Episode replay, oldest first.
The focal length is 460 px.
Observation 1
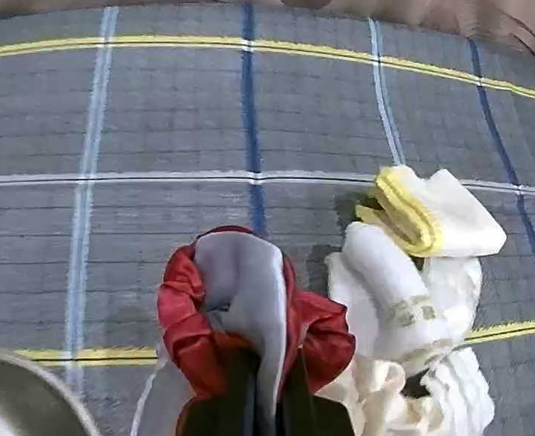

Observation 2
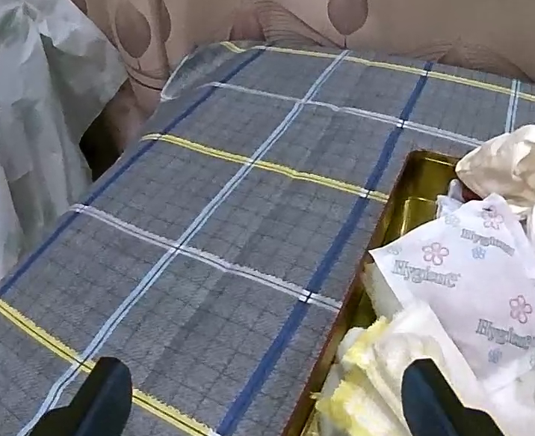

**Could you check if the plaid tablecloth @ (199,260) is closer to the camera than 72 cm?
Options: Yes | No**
Yes

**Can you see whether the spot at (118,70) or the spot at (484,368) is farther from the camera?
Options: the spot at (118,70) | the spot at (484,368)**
the spot at (118,70)

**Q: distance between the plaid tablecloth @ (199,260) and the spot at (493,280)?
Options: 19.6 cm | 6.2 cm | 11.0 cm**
19.6 cm

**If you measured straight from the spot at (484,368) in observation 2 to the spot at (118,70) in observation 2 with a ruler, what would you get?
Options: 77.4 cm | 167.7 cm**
77.4 cm

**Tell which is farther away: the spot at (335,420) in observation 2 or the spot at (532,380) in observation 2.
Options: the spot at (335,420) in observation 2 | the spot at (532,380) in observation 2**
the spot at (532,380) in observation 2

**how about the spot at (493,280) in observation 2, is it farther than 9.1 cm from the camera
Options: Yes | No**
Yes

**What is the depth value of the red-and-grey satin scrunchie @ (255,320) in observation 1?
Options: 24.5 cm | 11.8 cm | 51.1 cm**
11.8 cm

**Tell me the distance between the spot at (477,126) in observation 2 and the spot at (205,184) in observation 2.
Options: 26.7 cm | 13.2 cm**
26.7 cm

